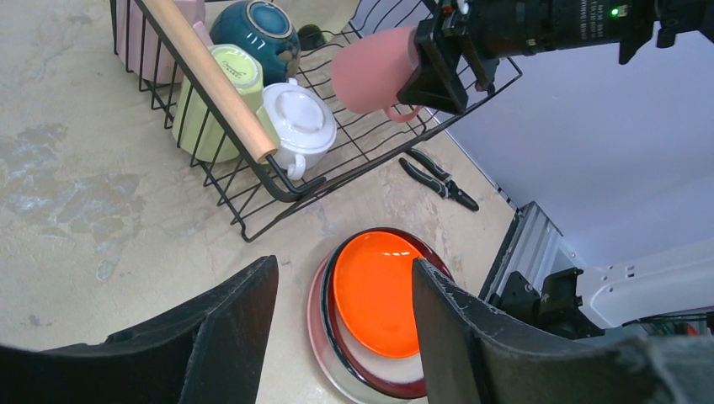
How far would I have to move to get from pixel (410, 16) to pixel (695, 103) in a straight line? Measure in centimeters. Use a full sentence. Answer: Pixel (410, 16) and pixel (695, 103) sit about 46.9cm from each other.
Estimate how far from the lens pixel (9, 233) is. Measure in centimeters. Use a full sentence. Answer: The photo places pixel (9, 233) at a depth of 31.5cm.
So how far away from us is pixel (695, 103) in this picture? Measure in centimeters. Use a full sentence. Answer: Pixel (695, 103) lies at roughly 53.4cm from the camera.
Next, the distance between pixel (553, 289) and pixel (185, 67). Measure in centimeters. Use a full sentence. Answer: Measured point to point, pixel (553, 289) and pixel (185, 67) are 51.1cm apart.
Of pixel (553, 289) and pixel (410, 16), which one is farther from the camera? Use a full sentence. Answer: Between pixel (553, 289) and pixel (410, 16), the one that lies farther from the camera is pixel (410, 16).
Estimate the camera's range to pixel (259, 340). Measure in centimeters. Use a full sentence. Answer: The distance between the camera and pixel (259, 340) comes out to 12.1cm.
